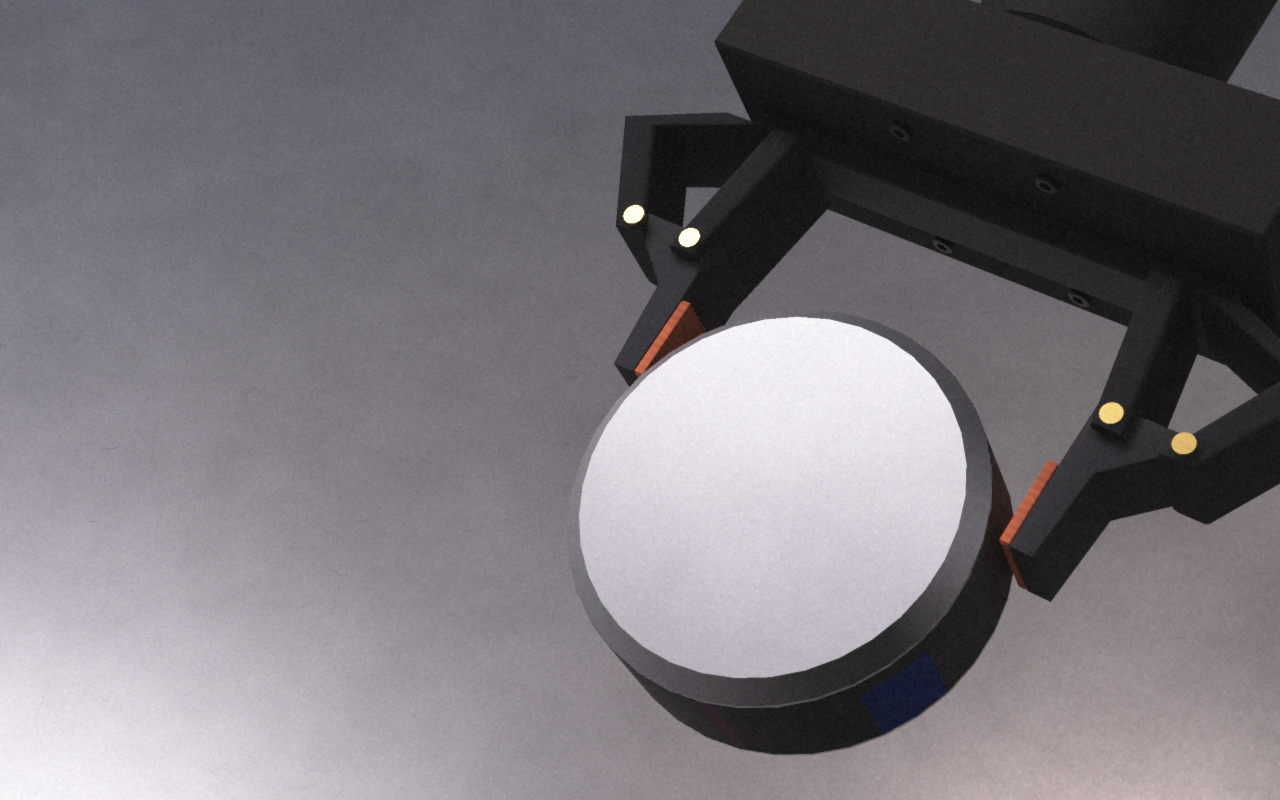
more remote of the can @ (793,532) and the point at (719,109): point at (719,109)
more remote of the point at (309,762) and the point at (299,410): point at (299,410)
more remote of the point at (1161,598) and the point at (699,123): point at (1161,598)
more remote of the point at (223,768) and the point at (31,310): point at (31,310)
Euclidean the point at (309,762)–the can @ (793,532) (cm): 38
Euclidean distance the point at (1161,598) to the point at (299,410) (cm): 34
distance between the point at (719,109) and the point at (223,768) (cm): 43
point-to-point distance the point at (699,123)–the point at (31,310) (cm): 51
